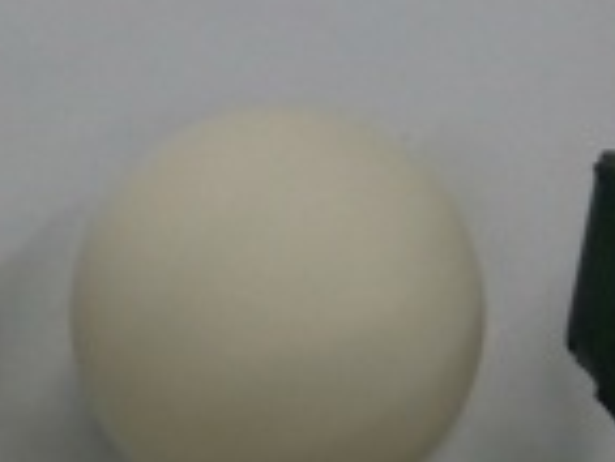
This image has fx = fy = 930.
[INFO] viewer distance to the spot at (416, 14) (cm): 14
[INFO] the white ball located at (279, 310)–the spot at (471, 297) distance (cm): 2
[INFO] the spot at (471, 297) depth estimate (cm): 9
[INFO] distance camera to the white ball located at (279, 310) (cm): 8
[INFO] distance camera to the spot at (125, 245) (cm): 8
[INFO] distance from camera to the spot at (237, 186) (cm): 8
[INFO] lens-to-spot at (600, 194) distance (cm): 10
